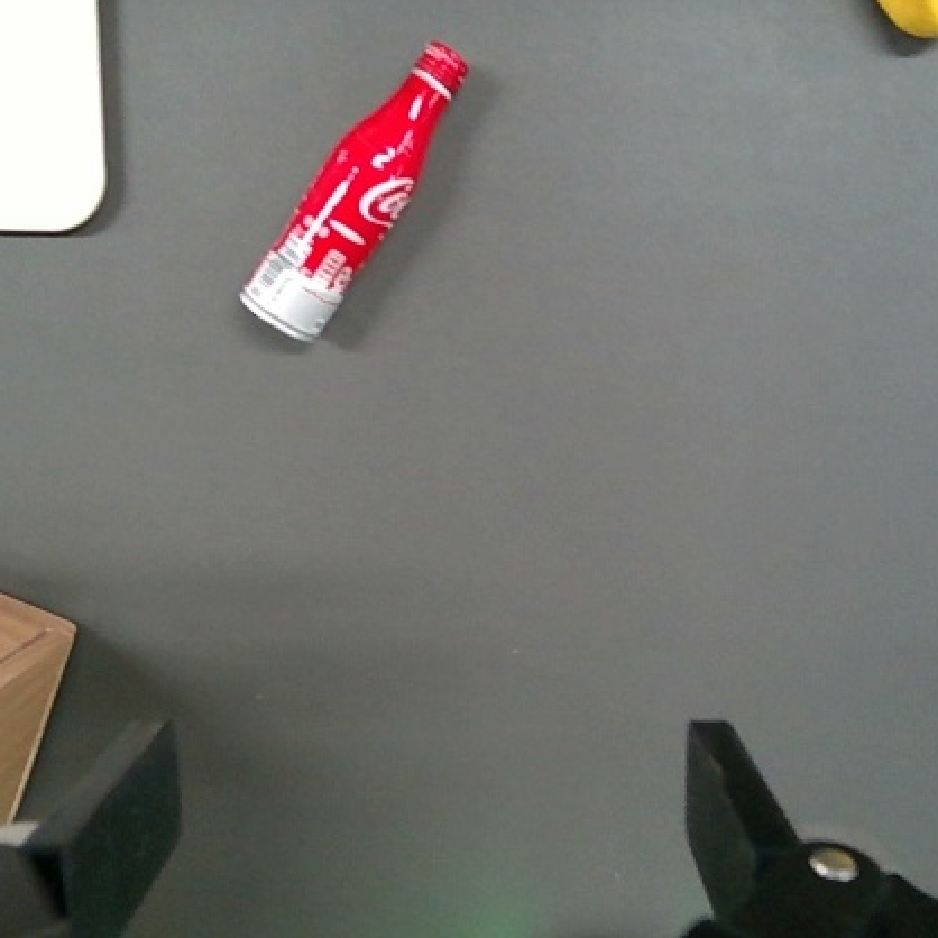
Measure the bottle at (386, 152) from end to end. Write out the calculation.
True size ≈ 18.8 cm
Opposite edges: (272, 323), (453, 53)
Size in pixels = sqrt((453 - 272)^2 + (323 - 53)^2) = 325 px
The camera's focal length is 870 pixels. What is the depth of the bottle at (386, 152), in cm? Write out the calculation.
Depth = focal length * true size / size in pixels = 870 * 18.8 / 325 = 50.3 cm
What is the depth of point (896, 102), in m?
0.522
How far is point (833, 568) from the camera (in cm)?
56.8
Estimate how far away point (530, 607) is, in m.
0.578
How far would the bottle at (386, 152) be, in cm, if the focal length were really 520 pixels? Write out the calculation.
Depth = focal length * true size / size in pixels = 520 * 18.8 / 325 = 30.1 cm
